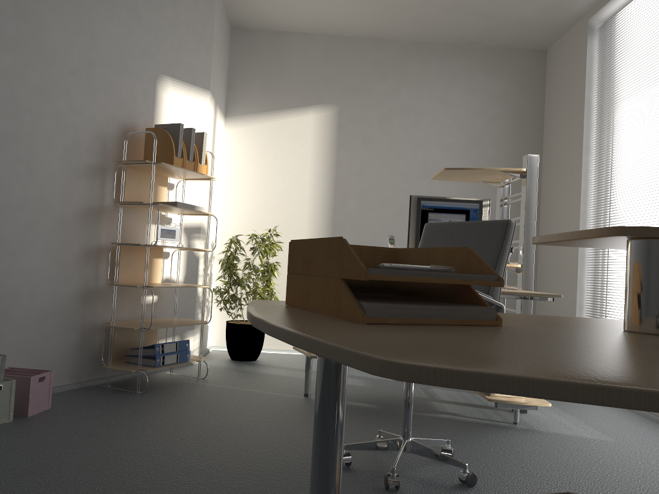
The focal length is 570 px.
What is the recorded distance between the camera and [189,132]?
3.77 meters

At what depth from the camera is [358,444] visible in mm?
2336

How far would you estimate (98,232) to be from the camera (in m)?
3.54

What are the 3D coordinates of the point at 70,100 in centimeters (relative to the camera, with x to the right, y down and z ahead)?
(-150, -85, 331)

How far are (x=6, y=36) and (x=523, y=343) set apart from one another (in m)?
3.21

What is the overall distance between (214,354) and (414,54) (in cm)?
331

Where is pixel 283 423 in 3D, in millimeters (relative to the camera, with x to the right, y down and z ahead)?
(-234, 897, 2898)

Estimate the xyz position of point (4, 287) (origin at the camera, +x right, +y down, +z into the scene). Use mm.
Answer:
(-1698, 213, 2979)

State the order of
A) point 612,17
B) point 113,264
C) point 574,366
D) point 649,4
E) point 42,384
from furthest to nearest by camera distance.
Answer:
point 612,17, point 649,4, point 113,264, point 42,384, point 574,366

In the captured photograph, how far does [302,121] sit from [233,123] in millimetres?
639

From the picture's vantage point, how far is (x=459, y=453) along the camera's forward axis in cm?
258

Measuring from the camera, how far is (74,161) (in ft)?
11.0

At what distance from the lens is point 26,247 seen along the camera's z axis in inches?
121

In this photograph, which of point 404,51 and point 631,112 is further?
point 404,51

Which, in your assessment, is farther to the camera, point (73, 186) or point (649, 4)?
point (649, 4)

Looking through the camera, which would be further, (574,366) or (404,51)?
(404,51)

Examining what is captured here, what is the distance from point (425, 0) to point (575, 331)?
4338 mm

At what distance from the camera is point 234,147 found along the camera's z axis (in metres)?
5.29

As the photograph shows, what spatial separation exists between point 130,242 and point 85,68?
1.11 m

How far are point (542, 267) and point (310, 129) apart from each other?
2.49 metres

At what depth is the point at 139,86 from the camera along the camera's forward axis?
380 centimetres

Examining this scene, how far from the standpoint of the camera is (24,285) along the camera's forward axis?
3087mm

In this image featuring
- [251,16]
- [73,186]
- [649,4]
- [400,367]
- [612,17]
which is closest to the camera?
[400,367]
